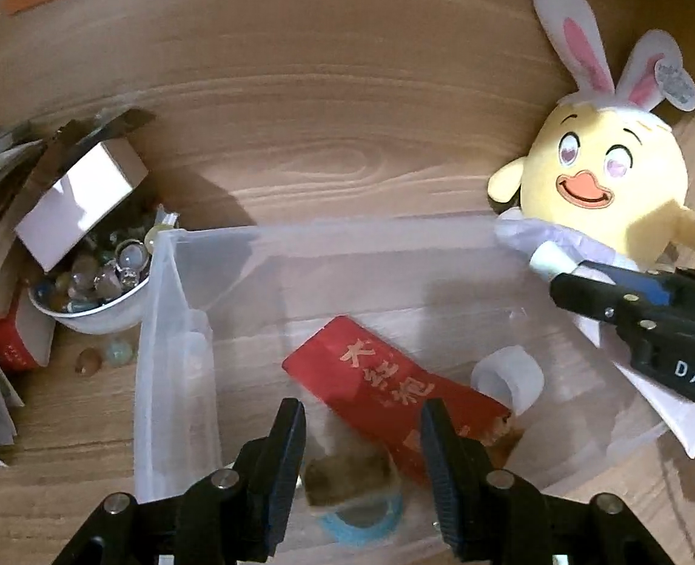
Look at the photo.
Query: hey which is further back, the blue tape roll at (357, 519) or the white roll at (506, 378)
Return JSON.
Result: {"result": "white roll"}
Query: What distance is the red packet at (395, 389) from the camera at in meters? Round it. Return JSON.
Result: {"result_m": 0.20}
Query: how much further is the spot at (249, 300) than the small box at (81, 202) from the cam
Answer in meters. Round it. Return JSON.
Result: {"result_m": 0.06}
